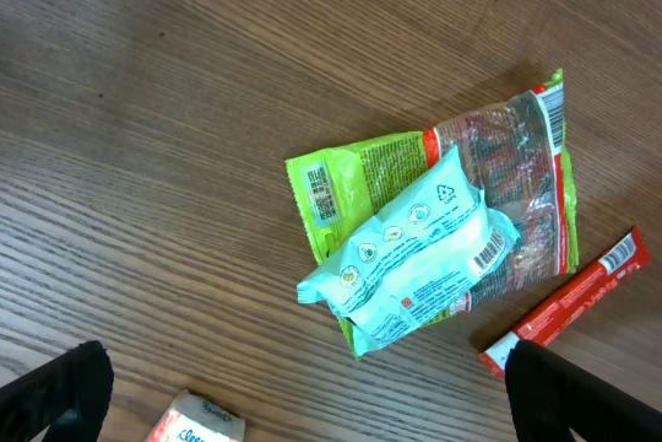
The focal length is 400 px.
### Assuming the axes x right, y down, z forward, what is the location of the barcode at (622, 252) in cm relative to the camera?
(23.2, 2.2, 29.4)

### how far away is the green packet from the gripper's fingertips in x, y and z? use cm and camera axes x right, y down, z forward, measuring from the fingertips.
(2.2, -5.9, 13.9)

